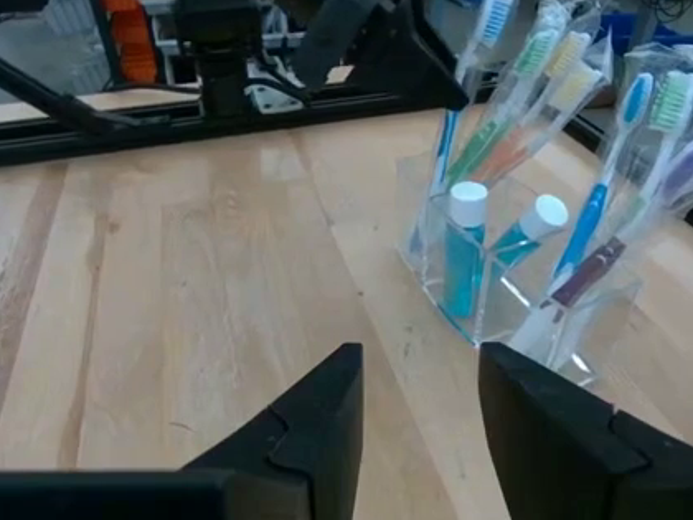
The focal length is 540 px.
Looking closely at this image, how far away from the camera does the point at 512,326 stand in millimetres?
331

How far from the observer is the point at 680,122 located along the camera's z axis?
0.27 metres

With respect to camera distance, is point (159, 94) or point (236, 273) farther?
point (159, 94)

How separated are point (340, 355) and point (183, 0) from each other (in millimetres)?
511

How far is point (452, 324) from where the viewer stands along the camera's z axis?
368mm

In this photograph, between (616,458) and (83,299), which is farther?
(83,299)

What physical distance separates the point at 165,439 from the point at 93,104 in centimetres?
50.4

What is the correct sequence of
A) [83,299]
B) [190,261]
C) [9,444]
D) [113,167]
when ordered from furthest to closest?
1. [113,167]
2. [190,261]
3. [83,299]
4. [9,444]

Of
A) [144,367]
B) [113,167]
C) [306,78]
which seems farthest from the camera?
[113,167]

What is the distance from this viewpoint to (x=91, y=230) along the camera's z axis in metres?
0.47

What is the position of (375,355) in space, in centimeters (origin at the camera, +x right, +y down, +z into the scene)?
(1.9, 6.2, 34.8)

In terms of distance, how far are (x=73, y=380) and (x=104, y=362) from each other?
0.82 inches

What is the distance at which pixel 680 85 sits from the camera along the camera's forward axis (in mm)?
256

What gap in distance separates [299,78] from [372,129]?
349 millimetres

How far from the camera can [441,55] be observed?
1.176ft

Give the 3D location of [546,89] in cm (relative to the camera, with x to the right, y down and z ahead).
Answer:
(11.6, -9.8, 30.5)

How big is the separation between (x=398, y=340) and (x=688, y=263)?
9.83 inches

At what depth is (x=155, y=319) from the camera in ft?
1.25

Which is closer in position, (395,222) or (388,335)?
(388,335)

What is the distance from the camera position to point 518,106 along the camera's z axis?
12.71 inches

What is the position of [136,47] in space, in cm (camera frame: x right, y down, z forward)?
(-94.4, -95.6, 245.3)

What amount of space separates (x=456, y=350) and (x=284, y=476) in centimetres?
30.5

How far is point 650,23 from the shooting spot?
2647 mm
